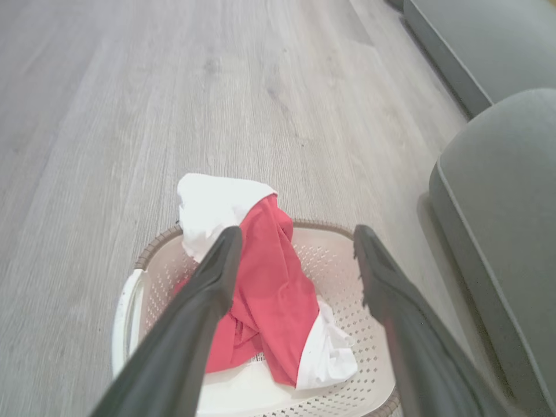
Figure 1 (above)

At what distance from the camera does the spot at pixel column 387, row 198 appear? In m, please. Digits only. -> 0.677
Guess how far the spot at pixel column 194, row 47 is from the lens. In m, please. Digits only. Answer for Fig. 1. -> 0.805
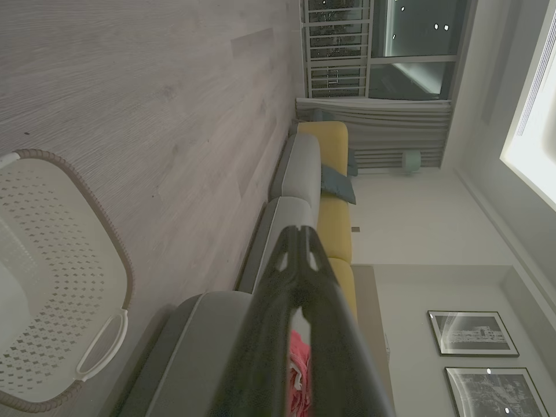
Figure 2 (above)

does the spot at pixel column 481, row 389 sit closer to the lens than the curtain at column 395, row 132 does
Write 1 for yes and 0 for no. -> 1
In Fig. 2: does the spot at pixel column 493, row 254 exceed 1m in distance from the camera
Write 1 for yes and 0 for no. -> 1
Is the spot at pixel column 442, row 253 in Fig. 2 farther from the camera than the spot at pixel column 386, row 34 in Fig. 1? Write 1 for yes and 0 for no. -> 1
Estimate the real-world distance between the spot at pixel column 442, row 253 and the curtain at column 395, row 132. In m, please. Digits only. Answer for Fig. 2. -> 2.072
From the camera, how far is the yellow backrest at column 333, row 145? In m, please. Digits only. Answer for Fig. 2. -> 3.246
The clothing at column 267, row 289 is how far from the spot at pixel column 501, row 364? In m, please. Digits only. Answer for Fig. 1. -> 0.455
